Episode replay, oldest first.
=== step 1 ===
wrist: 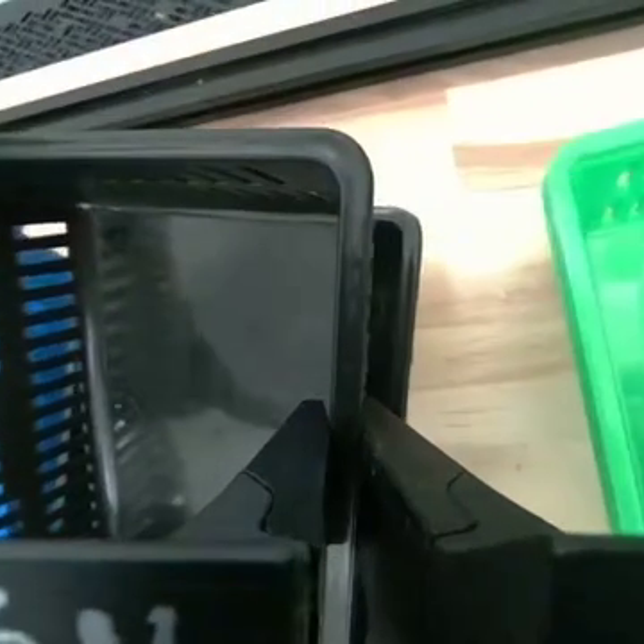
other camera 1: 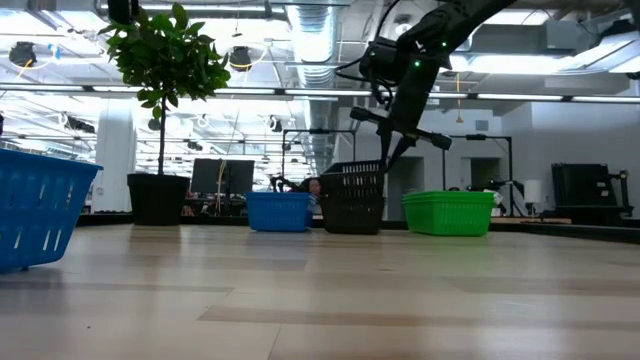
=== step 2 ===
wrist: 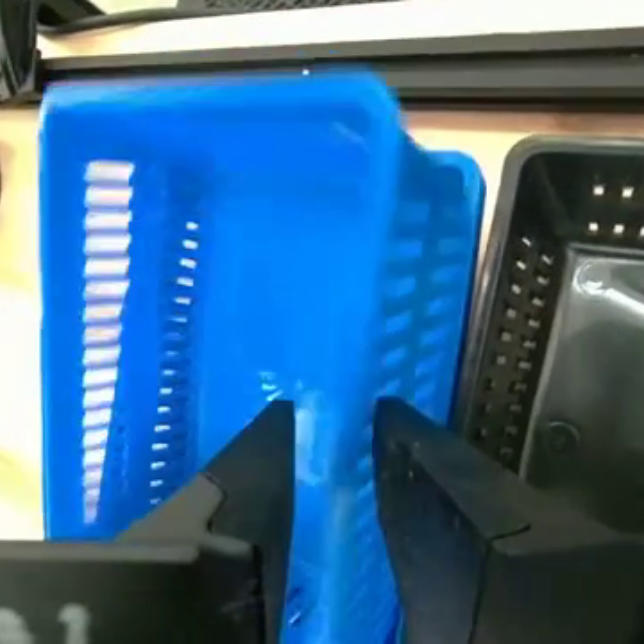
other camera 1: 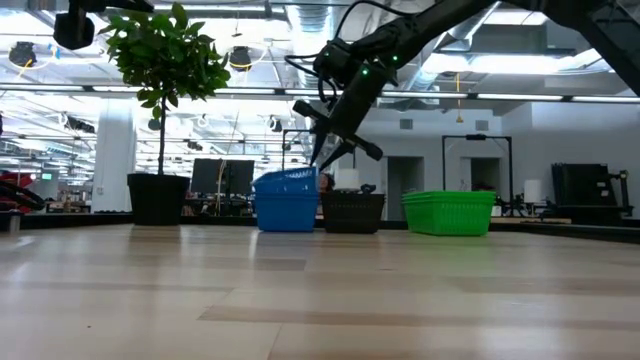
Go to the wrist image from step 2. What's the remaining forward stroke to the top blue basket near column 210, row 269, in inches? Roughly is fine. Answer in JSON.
{"answer_in": 4}

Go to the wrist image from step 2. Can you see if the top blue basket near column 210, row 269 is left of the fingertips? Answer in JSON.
{"answer": true}

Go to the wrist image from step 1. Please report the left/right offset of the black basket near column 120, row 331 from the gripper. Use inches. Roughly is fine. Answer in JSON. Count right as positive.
{"right_in": -2}

